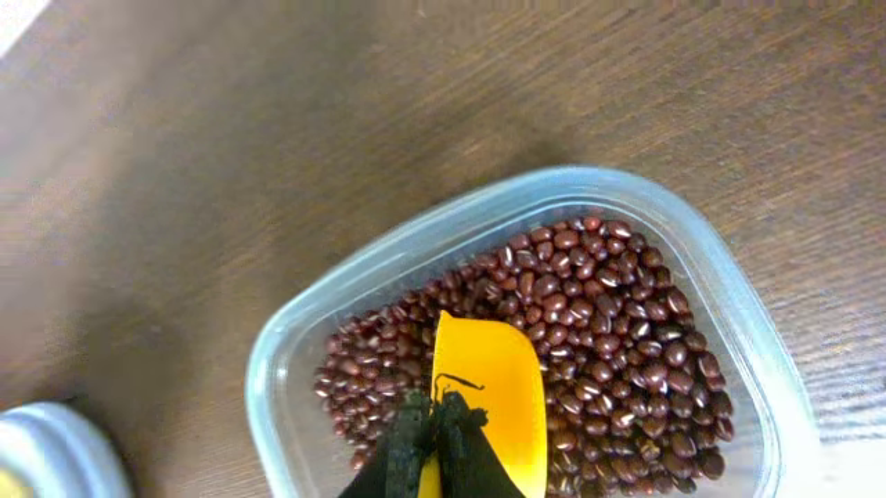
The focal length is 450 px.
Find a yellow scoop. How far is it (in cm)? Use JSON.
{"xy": [485, 353], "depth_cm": 12.3}
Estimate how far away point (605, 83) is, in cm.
18.2
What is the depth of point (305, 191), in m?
0.239
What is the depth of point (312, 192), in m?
0.237
